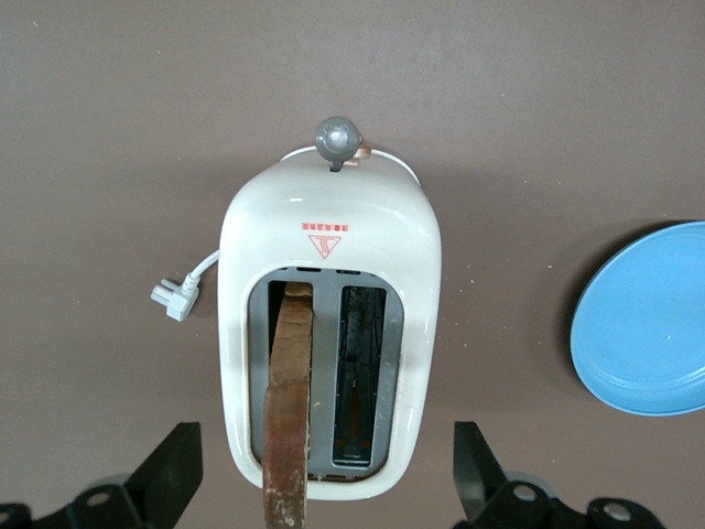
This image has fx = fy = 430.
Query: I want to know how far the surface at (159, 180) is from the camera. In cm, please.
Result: 38.4cm
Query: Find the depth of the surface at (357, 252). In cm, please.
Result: 23.0cm
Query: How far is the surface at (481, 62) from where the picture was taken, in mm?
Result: 345mm
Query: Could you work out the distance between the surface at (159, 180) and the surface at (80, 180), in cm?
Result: 7.3cm
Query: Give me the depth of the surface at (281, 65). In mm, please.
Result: 350mm
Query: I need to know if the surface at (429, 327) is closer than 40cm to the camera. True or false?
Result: true
